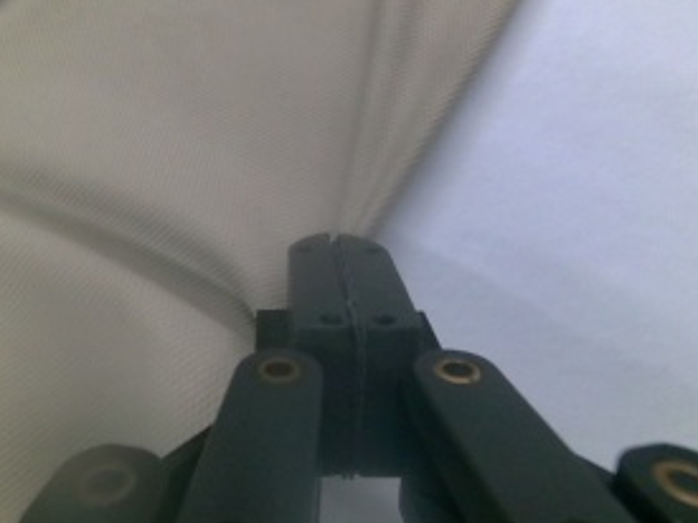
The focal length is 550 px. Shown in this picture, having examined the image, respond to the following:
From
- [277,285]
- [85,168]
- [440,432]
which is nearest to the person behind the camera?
[440,432]

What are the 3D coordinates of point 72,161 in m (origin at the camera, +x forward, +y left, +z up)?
(0.126, 0.067, 0.024)

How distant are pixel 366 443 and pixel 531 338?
0.06 metres

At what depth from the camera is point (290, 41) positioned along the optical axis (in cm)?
13.6

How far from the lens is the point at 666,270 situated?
0.13 m

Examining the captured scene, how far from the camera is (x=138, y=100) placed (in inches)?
5.36

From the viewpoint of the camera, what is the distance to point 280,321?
0.09 meters

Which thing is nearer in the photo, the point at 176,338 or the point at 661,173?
the point at 176,338

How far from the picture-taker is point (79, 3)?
14.5 centimetres

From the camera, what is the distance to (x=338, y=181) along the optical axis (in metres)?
0.12

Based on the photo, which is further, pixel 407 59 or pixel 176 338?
pixel 407 59

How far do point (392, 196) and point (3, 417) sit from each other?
3.40 inches

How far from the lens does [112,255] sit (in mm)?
118

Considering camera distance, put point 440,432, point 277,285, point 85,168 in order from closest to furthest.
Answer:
point 440,432 < point 277,285 < point 85,168

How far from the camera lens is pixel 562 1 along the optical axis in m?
0.15

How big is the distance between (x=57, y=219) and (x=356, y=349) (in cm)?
8.4

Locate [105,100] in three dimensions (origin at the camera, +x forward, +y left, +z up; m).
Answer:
(0.136, 0.064, 0.042)

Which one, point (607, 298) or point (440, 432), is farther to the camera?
point (607, 298)

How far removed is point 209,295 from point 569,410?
7.6 cm

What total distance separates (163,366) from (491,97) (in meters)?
0.10

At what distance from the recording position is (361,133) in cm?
11.9

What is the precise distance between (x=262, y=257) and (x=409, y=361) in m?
0.04

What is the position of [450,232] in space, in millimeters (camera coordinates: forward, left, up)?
(129, -22, 7)
